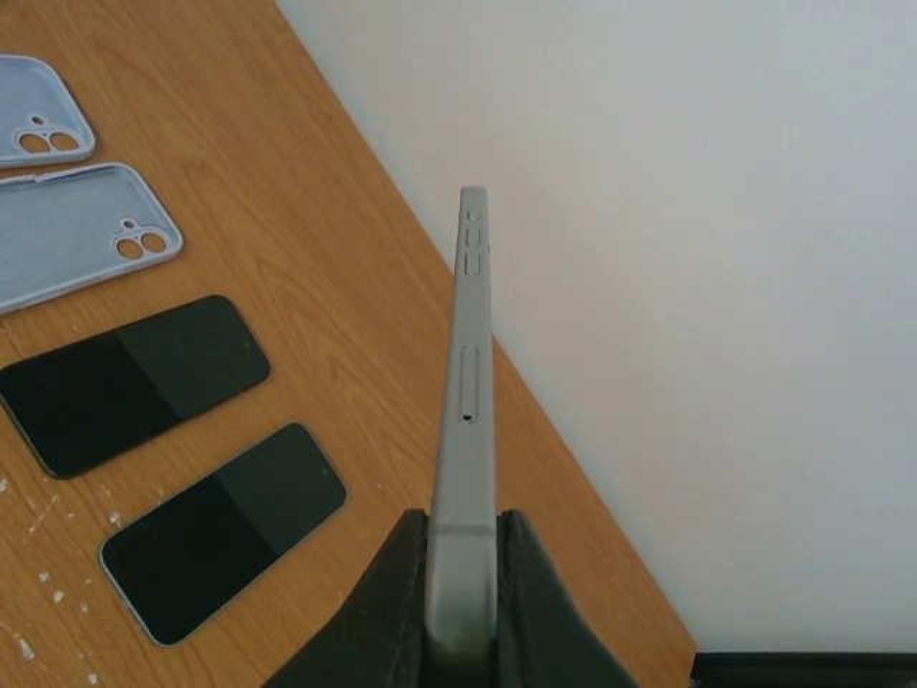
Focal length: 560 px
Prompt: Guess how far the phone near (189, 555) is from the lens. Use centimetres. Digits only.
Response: 32.5

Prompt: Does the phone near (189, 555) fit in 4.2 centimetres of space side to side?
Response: no

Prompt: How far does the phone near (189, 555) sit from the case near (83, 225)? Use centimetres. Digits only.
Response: 22.0

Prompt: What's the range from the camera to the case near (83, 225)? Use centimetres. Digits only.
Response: 35.9

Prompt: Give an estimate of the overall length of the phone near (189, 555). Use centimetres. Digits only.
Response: 14.5

